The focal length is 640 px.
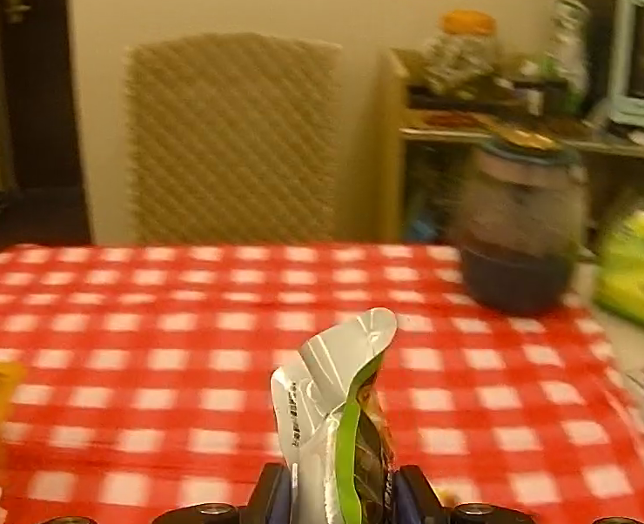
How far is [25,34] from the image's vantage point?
9.879 ft

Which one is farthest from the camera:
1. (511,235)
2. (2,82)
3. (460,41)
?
(2,82)

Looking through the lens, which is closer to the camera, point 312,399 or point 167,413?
point 312,399

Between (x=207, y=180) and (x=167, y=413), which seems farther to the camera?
(x=207, y=180)

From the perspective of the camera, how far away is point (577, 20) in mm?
1248

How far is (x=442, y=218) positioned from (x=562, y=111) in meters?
0.380

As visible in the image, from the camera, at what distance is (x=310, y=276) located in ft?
2.331

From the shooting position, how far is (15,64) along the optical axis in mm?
3076

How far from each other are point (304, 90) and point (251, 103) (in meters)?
0.108

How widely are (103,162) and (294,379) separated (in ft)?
5.147

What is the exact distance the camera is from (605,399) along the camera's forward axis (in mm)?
489

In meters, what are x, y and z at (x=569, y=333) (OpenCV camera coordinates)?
(0.241, 0.067, 0.600)

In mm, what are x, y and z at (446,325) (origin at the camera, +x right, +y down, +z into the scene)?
(120, 60, 616)

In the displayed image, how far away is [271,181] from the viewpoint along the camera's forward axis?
134.1 centimetres

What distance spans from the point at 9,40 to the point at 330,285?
311.1 centimetres

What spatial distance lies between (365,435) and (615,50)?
4.055 feet

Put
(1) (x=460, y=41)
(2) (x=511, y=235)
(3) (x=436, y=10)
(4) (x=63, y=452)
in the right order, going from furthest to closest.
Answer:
(3) (x=436, y=10), (1) (x=460, y=41), (2) (x=511, y=235), (4) (x=63, y=452)

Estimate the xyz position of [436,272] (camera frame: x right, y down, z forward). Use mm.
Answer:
(127, 11, 719)

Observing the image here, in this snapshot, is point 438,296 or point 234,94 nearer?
point 438,296

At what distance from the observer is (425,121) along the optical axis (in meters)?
1.174

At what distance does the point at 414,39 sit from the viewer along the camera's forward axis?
4.695 feet

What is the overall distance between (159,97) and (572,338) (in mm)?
982

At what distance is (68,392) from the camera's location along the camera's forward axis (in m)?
0.515
